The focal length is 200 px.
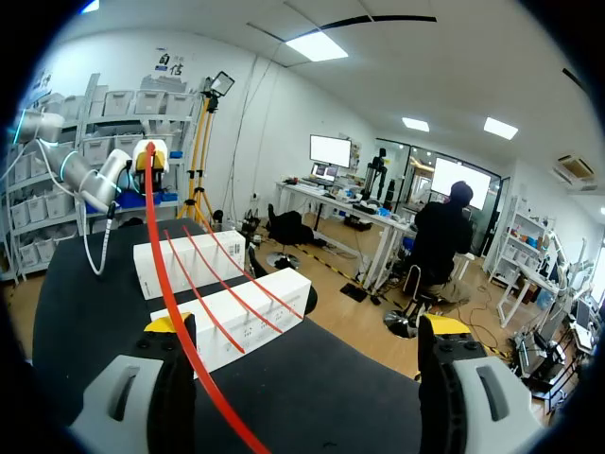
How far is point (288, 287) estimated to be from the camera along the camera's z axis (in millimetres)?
336

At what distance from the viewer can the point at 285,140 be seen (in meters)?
3.074

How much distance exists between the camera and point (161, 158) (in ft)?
0.840

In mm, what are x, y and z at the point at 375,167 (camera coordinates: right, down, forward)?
(1347, -1261, 3639)

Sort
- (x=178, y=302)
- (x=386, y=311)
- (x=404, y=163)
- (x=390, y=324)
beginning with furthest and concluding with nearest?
(x=404, y=163) → (x=386, y=311) → (x=390, y=324) → (x=178, y=302)

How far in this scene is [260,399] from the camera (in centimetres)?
21.4

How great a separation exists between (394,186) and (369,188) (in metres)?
1.435

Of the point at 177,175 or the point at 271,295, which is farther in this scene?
the point at 177,175

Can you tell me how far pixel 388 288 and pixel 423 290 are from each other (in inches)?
33.02

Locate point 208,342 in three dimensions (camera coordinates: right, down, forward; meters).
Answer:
(-0.134, 0.150, 0.215)

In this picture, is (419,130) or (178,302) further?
(419,130)

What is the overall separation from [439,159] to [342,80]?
89.36 inches

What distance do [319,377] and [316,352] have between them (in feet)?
0.189

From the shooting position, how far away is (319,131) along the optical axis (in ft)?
11.689

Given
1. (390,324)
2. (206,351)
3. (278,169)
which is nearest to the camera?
(206,351)

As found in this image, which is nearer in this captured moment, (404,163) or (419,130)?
(419,130)

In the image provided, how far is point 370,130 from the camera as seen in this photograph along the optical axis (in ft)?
16.353

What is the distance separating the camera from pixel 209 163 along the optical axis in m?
2.261

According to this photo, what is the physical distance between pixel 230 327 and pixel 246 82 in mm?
2996

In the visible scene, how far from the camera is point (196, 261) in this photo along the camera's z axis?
1.291 ft

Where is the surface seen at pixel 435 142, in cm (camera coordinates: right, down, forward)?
(346.5, -242.4, 419.9)

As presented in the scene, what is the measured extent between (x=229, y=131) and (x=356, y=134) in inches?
135.02

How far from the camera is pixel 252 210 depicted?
10.183 ft
